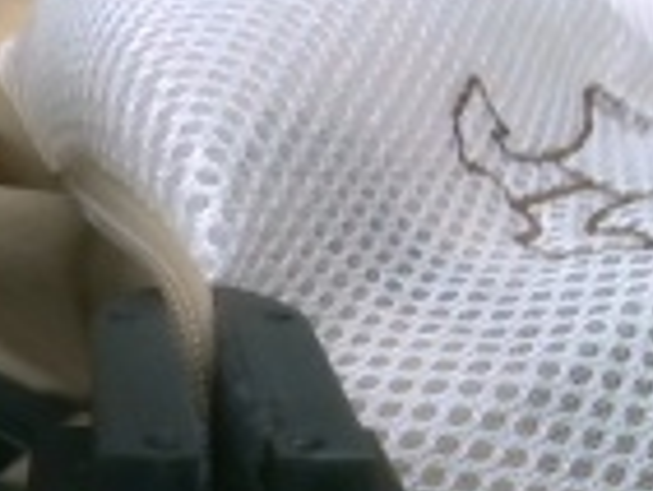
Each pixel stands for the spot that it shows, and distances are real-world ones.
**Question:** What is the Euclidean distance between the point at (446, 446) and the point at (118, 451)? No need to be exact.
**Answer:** ~7 cm

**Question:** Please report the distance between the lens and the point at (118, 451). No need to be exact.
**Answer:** About 9 cm.

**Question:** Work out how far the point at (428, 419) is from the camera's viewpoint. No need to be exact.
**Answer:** 15 cm, roughly.

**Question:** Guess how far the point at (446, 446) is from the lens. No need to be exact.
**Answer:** Roughly 15 cm.

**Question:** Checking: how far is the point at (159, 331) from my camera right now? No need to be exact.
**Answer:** Its depth is about 12 cm.

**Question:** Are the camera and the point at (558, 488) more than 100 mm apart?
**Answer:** yes

